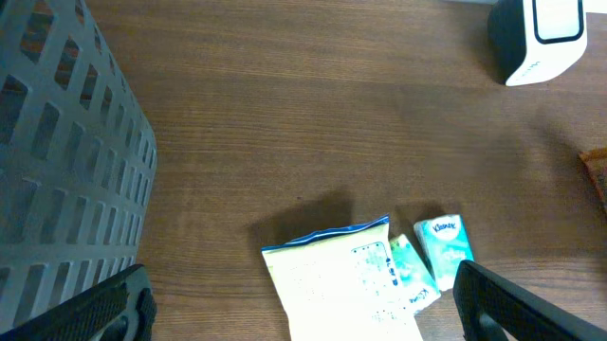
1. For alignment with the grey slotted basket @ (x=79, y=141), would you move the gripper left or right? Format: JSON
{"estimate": "left"}
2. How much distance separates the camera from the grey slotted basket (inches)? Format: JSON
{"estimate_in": 7.3}
